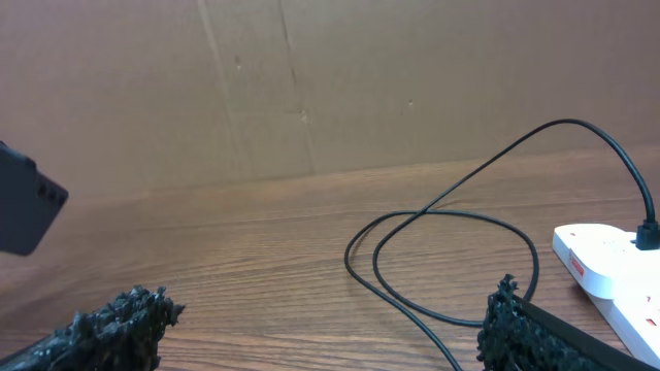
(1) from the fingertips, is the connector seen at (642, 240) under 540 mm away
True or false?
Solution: true
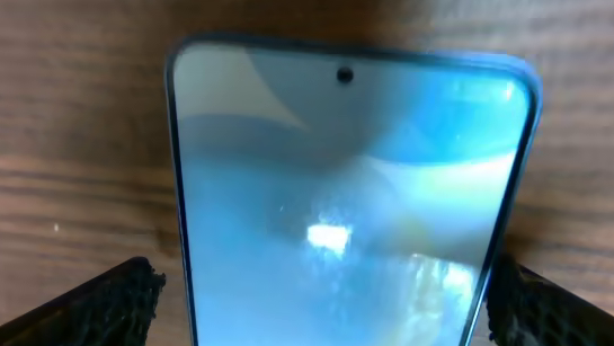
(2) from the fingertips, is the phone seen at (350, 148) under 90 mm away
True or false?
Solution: true
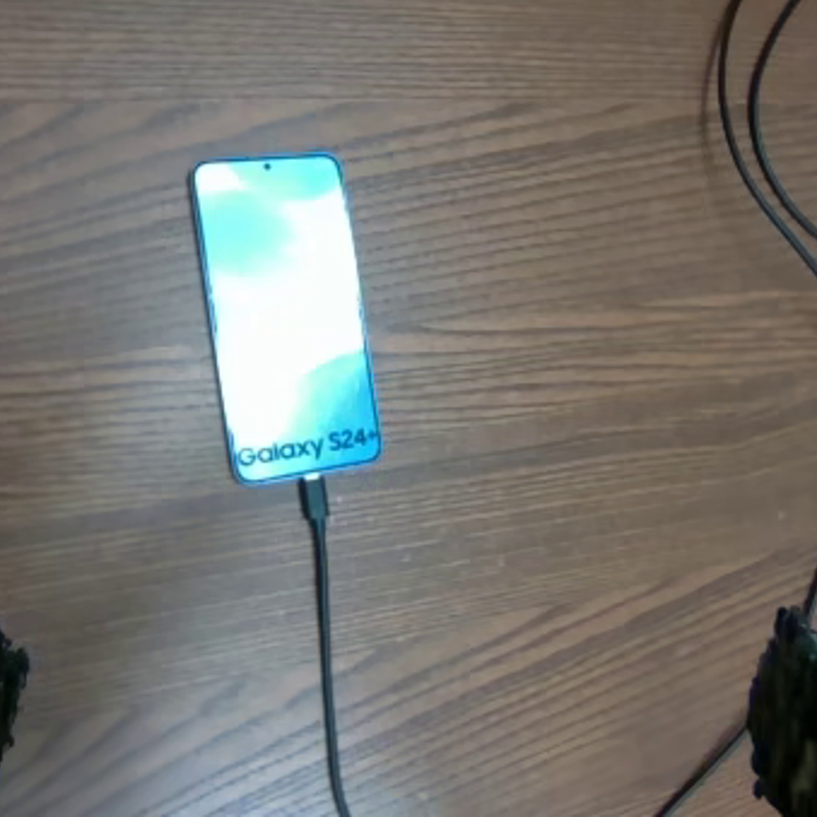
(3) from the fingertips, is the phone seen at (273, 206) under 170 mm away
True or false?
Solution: false
